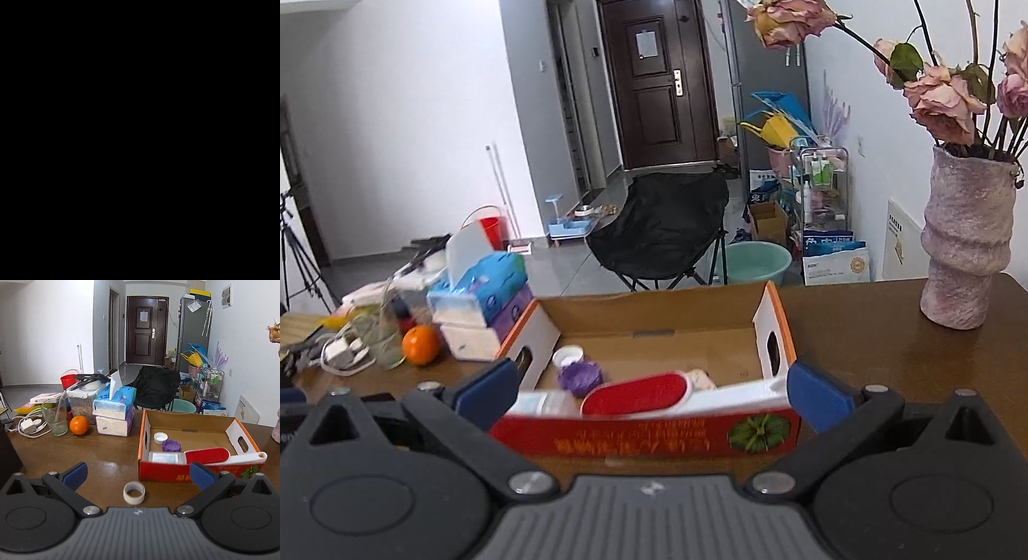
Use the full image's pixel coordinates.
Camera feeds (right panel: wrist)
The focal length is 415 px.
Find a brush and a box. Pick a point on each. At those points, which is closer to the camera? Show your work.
Brush: pixel (637, 394), depth ~ 39.1 cm
Box: pixel (654, 314), depth ~ 56.1 cm
Comparison: 39.1 < 56.1
Closer to the camera: brush
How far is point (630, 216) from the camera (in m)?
1.839
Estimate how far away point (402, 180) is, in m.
2.950
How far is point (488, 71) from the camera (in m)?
2.459
